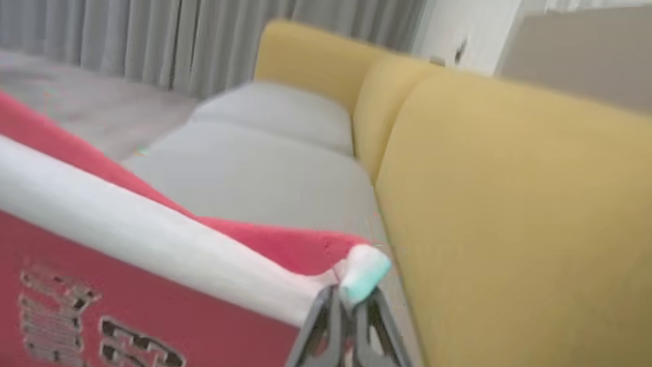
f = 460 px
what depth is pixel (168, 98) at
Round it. 3.2 meters.
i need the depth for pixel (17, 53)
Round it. 3.3 meters.
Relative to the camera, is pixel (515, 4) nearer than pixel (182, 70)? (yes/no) Yes.
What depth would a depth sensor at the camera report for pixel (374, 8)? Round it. 3.4 meters.
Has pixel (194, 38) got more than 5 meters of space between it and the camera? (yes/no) No.
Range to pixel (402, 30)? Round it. 3.4 meters.
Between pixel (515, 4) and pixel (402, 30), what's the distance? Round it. 1.9 meters.
